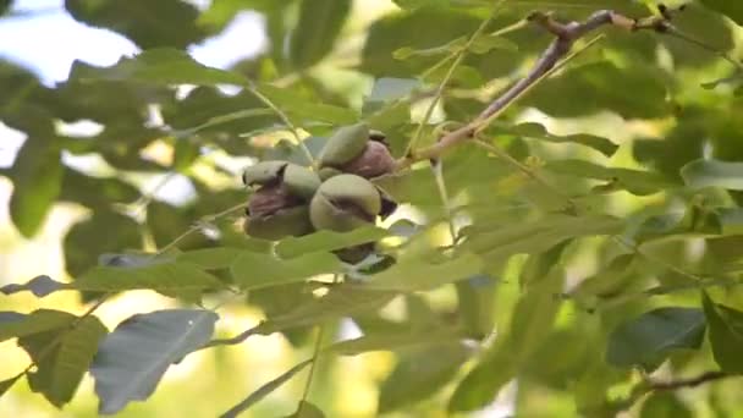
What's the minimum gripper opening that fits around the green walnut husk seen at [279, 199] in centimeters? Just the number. 4.5
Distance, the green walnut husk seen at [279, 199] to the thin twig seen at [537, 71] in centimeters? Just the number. 20.9
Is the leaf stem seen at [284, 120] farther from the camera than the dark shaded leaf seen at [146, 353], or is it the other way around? leaf stem
